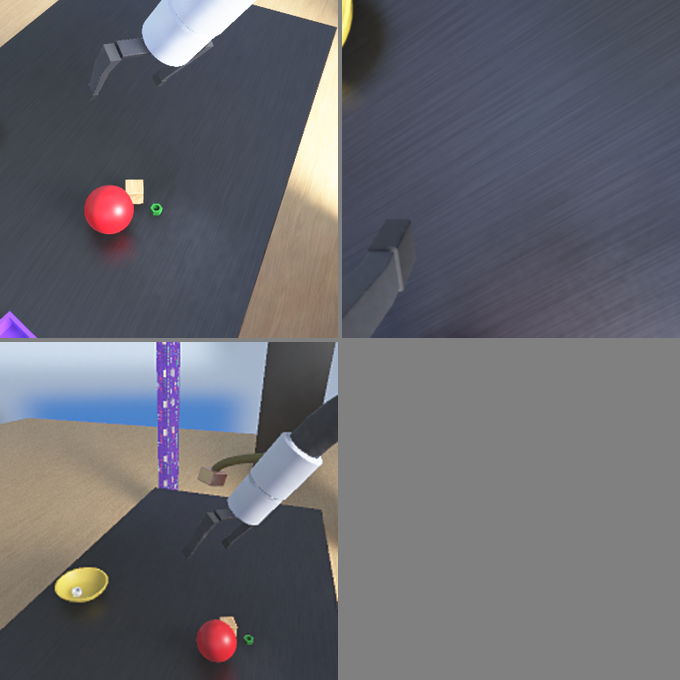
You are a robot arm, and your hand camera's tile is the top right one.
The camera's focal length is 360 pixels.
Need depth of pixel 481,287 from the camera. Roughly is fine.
21 centimetres
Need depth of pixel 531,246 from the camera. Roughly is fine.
20 centimetres
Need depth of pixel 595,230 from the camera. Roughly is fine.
20 centimetres
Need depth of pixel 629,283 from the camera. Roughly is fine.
19 centimetres
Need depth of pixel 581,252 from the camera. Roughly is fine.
20 centimetres
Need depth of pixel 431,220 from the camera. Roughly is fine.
22 centimetres
